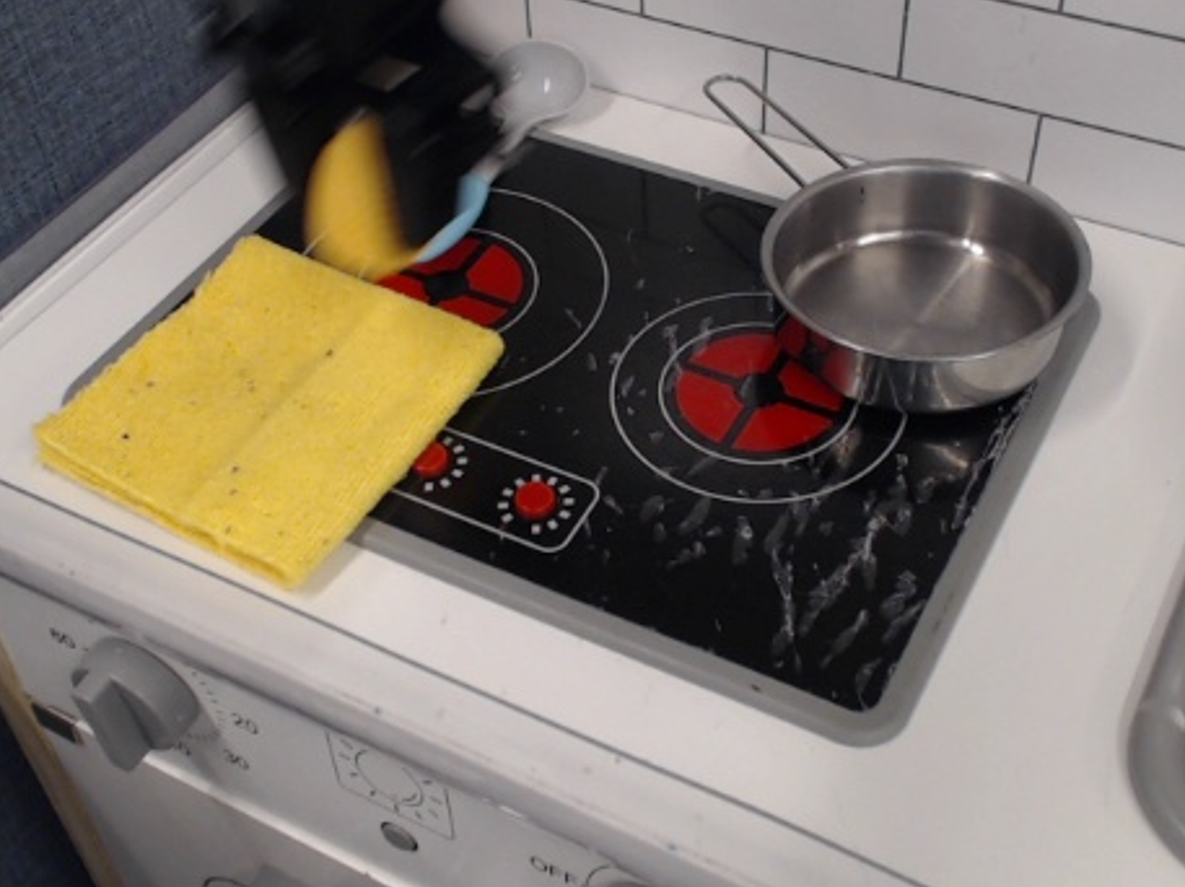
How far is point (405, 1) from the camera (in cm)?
41.9
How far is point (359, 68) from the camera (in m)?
0.438
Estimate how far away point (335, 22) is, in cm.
40.9
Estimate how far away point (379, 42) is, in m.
0.415
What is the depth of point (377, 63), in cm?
41.2
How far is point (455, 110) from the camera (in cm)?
42.5
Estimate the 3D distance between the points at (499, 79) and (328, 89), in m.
0.062
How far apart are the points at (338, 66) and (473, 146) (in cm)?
5.0
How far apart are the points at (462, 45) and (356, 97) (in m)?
0.039
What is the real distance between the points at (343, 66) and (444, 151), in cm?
4.0
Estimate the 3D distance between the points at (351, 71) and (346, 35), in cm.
2.8
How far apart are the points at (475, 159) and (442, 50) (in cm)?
3.0
